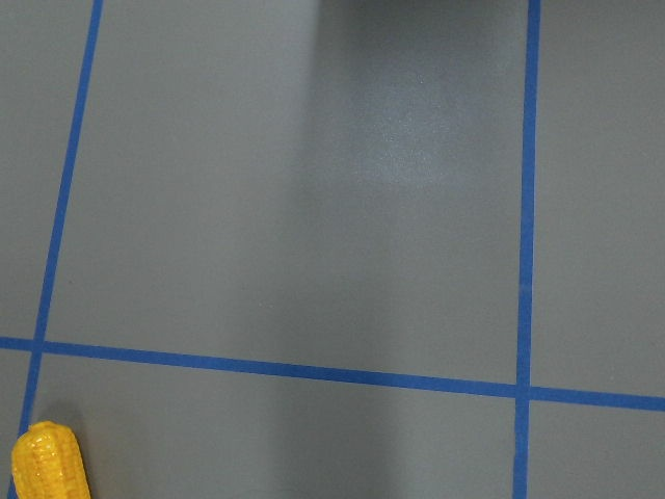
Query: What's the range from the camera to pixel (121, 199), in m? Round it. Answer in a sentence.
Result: The distance from the camera to pixel (121, 199) is 0.42 meters.
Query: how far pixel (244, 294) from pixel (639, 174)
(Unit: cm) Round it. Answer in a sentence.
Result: A string stretched from pixel (244, 294) to pixel (639, 174) would measure 33 centimeters.
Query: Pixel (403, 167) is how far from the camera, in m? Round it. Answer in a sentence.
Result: The distance between the lens and pixel (403, 167) is 0.40 meters.
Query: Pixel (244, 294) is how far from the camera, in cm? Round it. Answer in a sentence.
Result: Relative to the camera, pixel (244, 294) sits at a depth of 40 centimeters.
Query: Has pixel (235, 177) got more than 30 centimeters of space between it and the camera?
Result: yes
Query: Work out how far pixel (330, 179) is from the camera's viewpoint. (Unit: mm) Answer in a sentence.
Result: From the lens, pixel (330, 179) is about 406 millimeters away.
